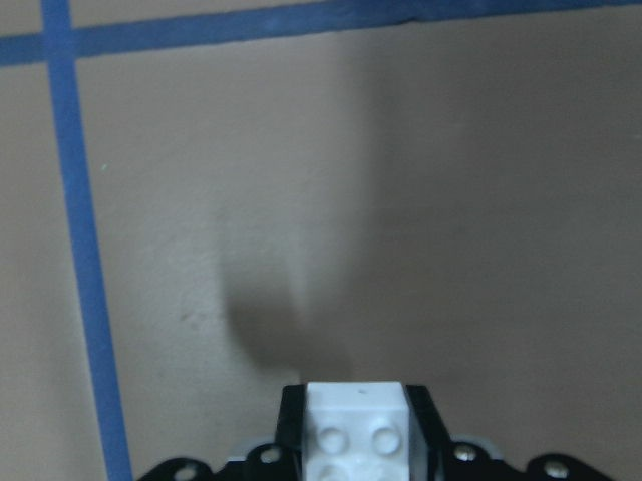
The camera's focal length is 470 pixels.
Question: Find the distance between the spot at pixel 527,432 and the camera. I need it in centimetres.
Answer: Close to 17.8 centimetres.

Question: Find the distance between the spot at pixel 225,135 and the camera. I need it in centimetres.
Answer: Close to 16.8 centimetres.

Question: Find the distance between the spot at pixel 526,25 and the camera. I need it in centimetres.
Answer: Close to 16.0 centimetres.

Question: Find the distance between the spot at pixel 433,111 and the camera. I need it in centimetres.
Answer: Close to 16.4 centimetres.

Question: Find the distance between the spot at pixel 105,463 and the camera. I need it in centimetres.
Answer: Close to 18.4 centimetres.

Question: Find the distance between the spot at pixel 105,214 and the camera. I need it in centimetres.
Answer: Close to 17.3 centimetres.

